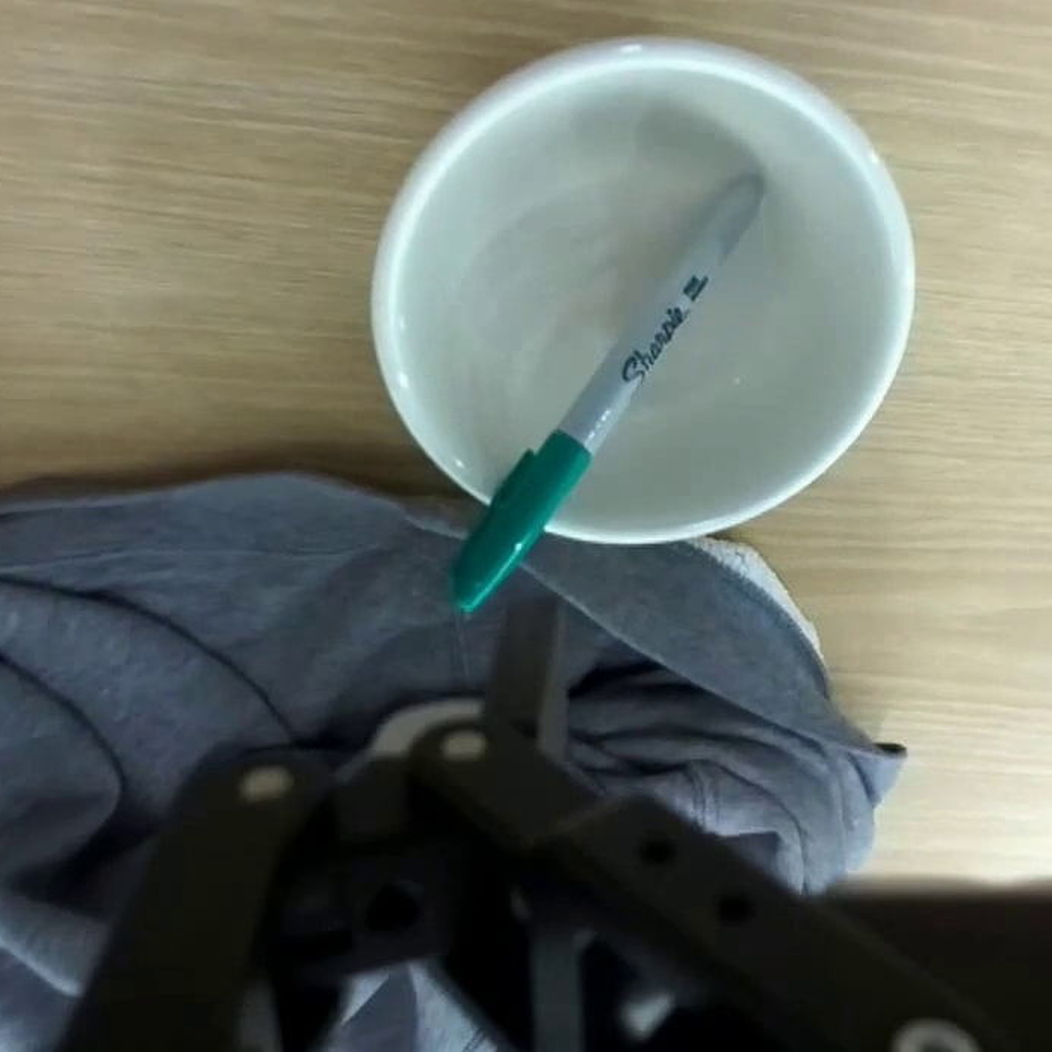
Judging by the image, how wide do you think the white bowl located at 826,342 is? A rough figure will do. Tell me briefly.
I'd put it at 13 cm.

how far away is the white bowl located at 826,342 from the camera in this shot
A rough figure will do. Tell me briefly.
I'd say 30 cm.

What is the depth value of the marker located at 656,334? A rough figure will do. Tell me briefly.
Around 29 cm.

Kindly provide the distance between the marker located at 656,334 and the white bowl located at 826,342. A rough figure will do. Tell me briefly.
They're about 5 cm apart.

